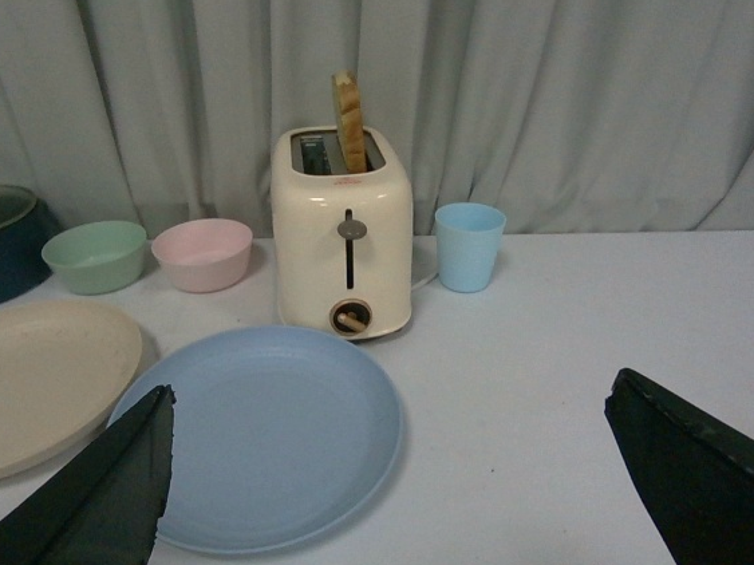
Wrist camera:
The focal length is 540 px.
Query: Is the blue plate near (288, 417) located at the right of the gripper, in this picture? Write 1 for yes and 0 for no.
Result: 0
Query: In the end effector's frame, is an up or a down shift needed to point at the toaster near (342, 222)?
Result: It's down in the gripper's frame.
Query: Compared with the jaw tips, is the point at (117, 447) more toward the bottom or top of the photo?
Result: The point at (117, 447) is closer to the bottom edge than the jaw tips.
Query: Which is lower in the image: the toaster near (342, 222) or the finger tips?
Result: The finger tips are lower in the image.
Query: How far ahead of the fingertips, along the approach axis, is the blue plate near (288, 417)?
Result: 9.5 in ahead.
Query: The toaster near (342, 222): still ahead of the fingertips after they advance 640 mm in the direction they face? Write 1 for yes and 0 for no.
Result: 0
